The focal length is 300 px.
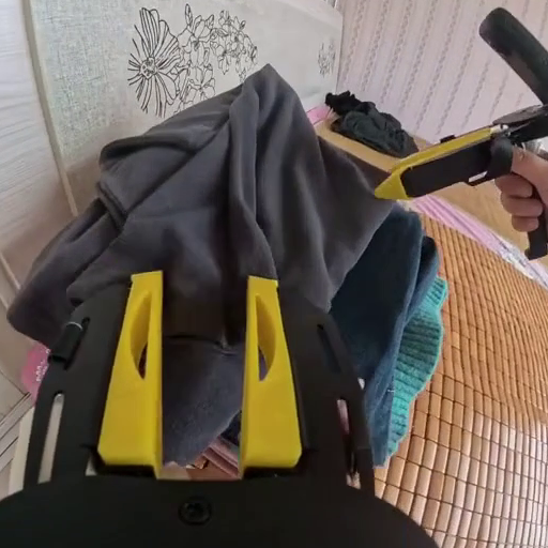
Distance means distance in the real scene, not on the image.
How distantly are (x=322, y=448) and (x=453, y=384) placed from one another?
514 millimetres

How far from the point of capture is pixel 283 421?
0.070m

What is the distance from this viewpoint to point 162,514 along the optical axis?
0.136 ft

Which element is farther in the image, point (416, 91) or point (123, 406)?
point (416, 91)

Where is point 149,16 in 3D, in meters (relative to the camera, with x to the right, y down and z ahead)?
(-0.151, -0.359, 0.297)

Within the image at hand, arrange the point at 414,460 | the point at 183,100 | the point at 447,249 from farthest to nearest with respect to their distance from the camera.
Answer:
1. the point at 447,249
2. the point at 183,100
3. the point at 414,460

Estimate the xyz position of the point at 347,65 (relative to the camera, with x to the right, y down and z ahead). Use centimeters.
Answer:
(47.6, -117.9, 149.0)

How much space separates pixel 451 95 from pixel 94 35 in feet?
6.017

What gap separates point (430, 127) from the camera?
61.32 inches

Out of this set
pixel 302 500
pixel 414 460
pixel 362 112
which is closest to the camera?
pixel 302 500

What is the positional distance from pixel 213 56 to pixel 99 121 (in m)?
0.292

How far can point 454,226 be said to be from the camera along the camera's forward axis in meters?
0.883

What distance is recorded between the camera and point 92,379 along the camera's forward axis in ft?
0.217

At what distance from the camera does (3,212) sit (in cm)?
23.2

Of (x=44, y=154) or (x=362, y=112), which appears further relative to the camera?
(x=362, y=112)

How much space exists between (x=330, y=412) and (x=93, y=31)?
41.4 centimetres

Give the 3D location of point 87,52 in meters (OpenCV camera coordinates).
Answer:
(-0.200, -0.259, 0.242)

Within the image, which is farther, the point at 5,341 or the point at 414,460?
the point at 5,341

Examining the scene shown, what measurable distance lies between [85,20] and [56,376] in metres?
0.376

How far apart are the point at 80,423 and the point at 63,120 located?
34.8 centimetres

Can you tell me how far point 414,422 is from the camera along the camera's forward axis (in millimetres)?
395

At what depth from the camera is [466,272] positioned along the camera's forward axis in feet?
2.339

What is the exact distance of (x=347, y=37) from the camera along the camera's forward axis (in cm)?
138.1
